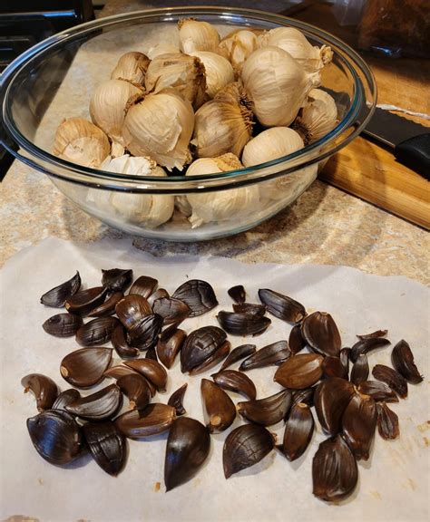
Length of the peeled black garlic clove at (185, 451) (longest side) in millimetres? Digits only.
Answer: 35
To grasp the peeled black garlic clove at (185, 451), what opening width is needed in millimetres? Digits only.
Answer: 20
